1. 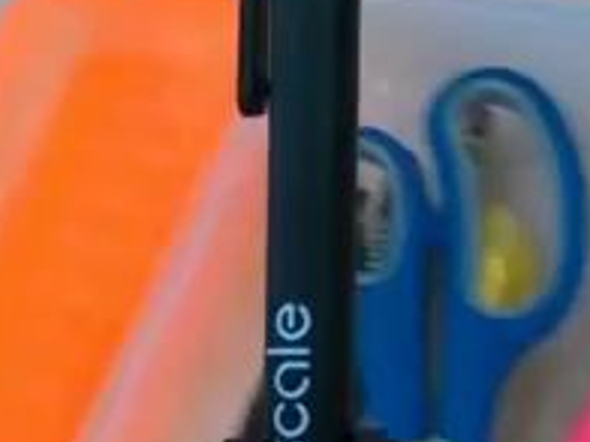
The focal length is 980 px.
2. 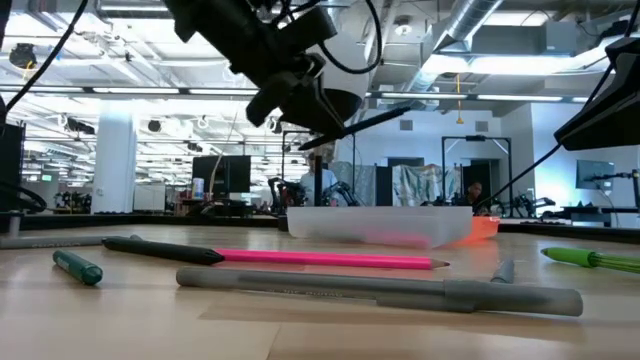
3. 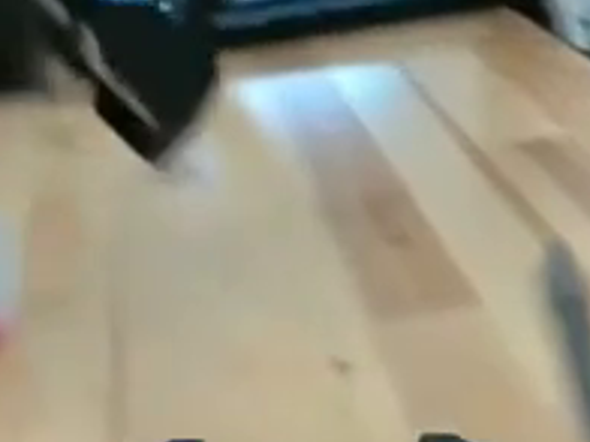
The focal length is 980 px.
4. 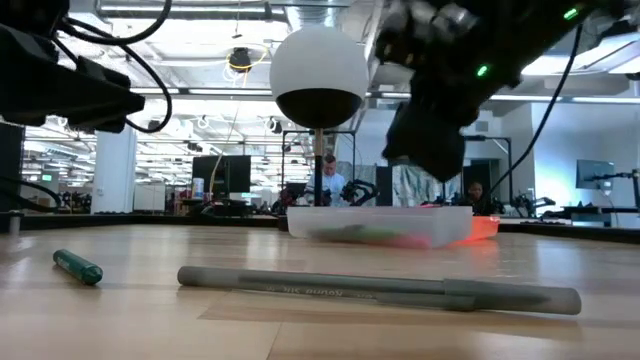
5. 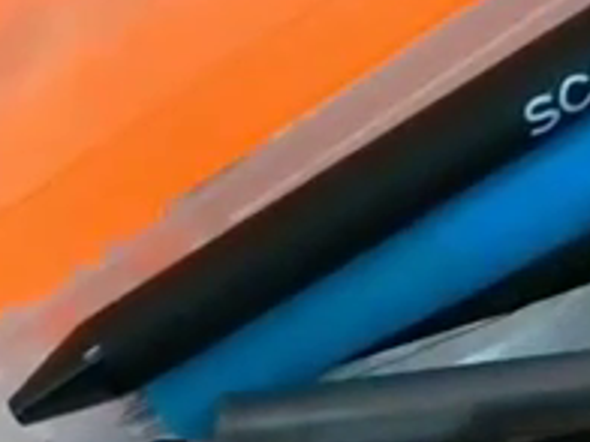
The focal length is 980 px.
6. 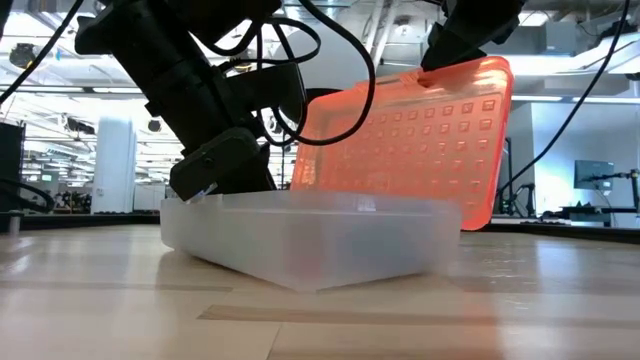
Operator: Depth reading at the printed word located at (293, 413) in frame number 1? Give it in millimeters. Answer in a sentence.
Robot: Looking through the camera, the printed word located at (293, 413) in frame number 1 is about 96 mm away.
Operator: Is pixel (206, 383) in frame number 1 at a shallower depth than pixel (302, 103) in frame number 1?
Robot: No
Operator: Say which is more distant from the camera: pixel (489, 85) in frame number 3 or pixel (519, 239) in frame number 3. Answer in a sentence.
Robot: For pixel (489, 85) in frame number 3 versus pixel (519, 239) in frame number 3, the deeper object is pixel (489, 85) in frame number 3.
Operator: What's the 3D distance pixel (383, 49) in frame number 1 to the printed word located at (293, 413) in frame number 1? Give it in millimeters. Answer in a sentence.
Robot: The vector from pixel (383, 49) in frame number 1 to the printed word located at (293, 413) in frame number 1 has a length of 183 mm.
